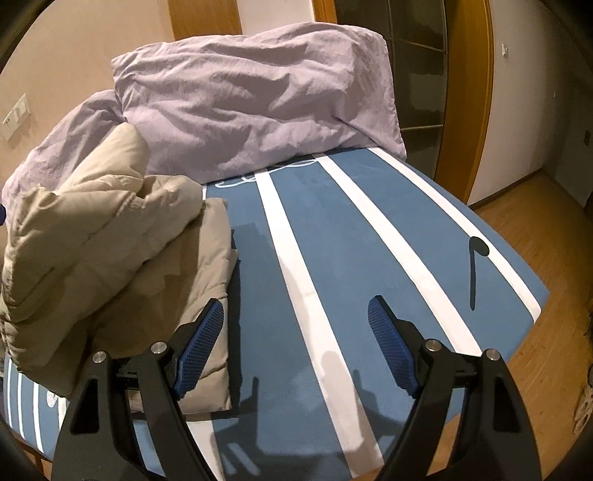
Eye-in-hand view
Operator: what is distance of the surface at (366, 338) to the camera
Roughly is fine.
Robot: approx. 8 inches
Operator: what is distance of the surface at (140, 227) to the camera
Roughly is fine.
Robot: approx. 6 inches
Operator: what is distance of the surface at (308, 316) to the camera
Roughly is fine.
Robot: approx. 9 inches
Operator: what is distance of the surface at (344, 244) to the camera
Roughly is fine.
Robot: approx. 11 inches
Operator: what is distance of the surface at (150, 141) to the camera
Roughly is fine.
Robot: approx. 14 inches
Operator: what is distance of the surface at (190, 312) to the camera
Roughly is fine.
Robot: approx. 7 inches
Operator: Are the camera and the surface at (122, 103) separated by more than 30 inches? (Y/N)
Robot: N
